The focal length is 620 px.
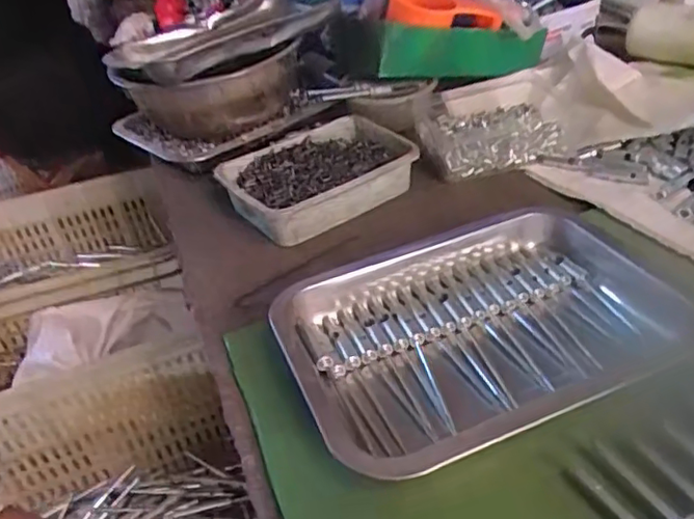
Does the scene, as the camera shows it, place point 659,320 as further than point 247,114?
No

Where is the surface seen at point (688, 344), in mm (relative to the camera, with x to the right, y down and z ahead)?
(212, 52, 386)

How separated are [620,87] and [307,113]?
36.0 cm

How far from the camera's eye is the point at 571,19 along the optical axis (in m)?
0.79

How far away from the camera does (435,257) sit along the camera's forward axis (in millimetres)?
516

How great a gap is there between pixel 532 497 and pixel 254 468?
0.543ft

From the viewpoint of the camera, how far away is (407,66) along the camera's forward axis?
2.397ft

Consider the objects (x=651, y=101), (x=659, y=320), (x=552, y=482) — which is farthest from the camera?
(x=651, y=101)

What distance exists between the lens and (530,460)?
0.37 metres

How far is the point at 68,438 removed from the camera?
3.177 feet

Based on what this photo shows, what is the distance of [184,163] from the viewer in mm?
689

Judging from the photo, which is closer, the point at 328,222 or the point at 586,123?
the point at 328,222

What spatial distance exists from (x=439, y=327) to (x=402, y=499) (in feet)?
0.42

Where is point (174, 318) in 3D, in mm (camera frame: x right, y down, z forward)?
(-308, 105, 1109)

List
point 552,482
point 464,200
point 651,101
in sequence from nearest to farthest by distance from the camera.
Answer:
point 552,482
point 464,200
point 651,101

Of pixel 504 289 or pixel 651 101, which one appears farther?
pixel 651 101

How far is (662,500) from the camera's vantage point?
323 millimetres

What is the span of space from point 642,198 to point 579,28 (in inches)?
13.25

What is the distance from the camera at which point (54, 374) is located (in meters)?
0.94

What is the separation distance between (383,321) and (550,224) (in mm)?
160

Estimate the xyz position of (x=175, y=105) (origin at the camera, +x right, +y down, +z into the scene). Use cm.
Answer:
(-19.2, -17.3, 69.6)

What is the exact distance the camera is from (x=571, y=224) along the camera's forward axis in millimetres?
490

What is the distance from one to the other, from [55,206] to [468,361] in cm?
132.2
